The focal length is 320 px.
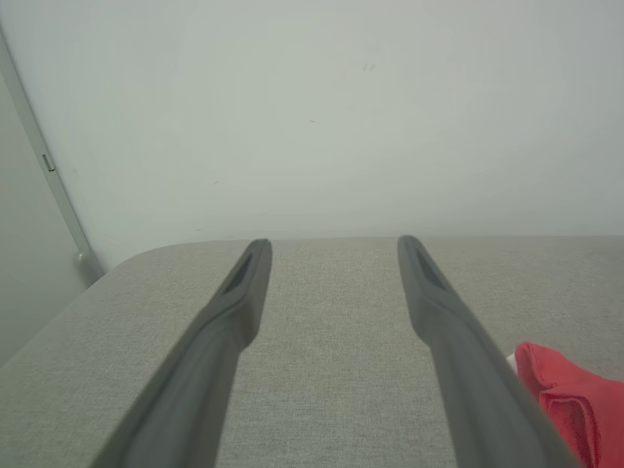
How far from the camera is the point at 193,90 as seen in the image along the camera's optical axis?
0.611 m

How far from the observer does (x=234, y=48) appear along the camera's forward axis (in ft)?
1.856

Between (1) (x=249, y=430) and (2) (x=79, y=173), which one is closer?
(1) (x=249, y=430)

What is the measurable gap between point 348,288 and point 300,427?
6.69 inches

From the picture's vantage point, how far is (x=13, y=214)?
654 mm

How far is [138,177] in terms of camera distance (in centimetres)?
71.6

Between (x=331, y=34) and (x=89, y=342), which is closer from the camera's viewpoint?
(x=89, y=342)

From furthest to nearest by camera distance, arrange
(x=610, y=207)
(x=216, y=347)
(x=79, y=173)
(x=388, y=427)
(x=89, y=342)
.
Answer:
1. (x=79, y=173)
2. (x=610, y=207)
3. (x=89, y=342)
4. (x=388, y=427)
5. (x=216, y=347)

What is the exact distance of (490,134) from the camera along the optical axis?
567 millimetres

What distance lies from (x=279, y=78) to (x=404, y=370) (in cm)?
52.4

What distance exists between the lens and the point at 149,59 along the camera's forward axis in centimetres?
59.5

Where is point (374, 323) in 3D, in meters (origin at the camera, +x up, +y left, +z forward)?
(-0.092, -0.064, 0.325)

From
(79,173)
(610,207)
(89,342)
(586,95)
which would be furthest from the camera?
(79,173)

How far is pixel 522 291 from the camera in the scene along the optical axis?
1.122 ft

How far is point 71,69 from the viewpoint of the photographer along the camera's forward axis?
62.2cm

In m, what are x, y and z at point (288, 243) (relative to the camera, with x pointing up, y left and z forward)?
(-0.015, 0.037, 0.527)

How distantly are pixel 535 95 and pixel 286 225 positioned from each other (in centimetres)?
55.2

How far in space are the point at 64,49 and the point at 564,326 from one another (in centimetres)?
88.6

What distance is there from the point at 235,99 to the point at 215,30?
0.379ft

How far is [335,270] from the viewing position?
16.70 inches

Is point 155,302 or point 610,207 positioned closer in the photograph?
point 155,302

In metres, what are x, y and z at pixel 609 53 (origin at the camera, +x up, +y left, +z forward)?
(0.318, -0.520, 0.474)

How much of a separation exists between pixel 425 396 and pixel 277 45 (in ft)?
1.879
